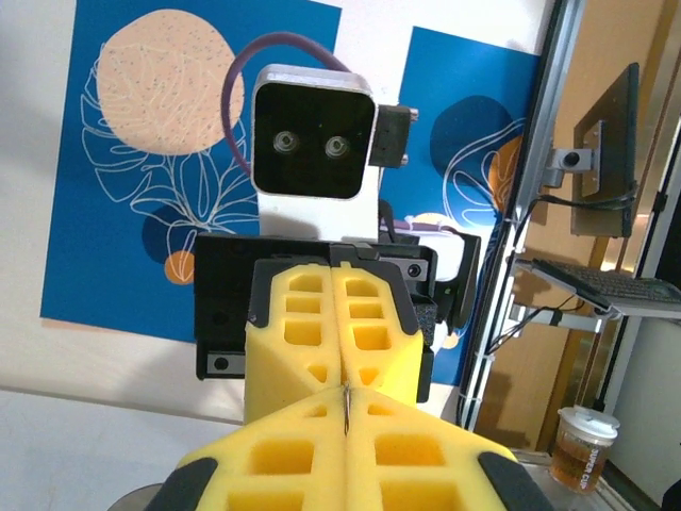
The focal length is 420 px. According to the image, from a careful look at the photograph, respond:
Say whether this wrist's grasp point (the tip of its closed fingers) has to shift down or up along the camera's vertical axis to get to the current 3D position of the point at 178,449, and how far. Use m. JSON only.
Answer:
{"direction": "down", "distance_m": 0.269}

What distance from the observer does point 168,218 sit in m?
0.721

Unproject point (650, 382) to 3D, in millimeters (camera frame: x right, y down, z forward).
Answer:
(1661, 685, 2221)

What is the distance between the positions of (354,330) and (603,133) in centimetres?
72.3

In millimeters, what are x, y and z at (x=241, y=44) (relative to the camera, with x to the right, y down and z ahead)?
(-166, -349, 689)

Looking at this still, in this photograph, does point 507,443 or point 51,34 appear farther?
point 507,443

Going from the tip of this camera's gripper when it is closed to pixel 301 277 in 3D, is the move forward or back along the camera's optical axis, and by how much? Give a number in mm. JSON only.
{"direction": "forward", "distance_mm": 45}

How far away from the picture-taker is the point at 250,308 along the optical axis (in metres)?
0.122

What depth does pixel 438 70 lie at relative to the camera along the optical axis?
2.370 feet

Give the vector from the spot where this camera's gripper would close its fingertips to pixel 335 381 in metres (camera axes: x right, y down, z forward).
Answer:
(-0.003, -0.004, 0.009)

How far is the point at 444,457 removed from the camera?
6.5cm

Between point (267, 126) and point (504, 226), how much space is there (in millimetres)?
678

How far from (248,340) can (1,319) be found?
0.839 meters

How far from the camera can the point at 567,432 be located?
75.4cm

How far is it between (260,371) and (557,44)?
805 mm

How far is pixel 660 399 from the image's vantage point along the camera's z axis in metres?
2.150

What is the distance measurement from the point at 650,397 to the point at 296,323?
2.768 m

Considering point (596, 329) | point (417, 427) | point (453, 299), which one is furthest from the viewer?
point (596, 329)

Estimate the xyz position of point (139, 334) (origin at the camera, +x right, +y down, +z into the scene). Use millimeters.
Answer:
(-360, 143, 744)

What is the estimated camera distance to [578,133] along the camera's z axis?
808mm

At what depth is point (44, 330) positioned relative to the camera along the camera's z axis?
0.731 m

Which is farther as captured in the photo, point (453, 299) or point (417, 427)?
point (453, 299)

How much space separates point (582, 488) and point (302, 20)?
37.48 inches

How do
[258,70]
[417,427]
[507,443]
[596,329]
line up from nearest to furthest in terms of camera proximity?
1. [417,427]
2. [258,70]
3. [596,329]
4. [507,443]

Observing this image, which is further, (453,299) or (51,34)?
(51,34)

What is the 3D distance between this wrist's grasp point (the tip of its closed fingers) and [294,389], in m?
0.016

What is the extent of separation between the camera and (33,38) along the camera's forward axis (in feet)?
2.188
